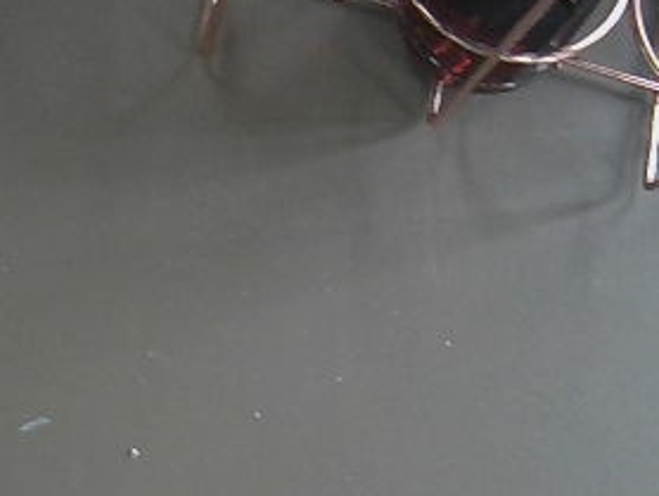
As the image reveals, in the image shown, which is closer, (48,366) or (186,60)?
(48,366)

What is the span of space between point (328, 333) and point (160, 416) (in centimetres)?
6.6

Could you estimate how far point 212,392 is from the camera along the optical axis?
365 mm

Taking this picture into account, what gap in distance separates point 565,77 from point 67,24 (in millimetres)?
191

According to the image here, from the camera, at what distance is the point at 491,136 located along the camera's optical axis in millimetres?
424

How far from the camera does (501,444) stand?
0.389 m

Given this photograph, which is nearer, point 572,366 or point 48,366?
point 48,366

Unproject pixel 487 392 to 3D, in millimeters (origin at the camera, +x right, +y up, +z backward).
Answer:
(56, -52, -393)

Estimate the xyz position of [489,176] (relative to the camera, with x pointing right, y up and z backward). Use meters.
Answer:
(0.059, 0.026, -0.419)

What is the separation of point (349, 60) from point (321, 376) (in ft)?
0.394

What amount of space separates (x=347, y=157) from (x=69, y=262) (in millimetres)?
108

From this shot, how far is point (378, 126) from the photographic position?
1.352 feet

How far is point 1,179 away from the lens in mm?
367

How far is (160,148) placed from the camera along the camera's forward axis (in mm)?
386

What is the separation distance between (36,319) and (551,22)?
0.637 ft

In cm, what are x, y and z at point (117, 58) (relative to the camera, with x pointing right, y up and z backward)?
(-7.5, 6.7, -39.2)

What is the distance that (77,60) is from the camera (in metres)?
0.387

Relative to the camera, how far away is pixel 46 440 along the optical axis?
0.346 meters

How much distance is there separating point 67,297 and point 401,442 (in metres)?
0.124

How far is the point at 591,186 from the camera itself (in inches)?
16.95
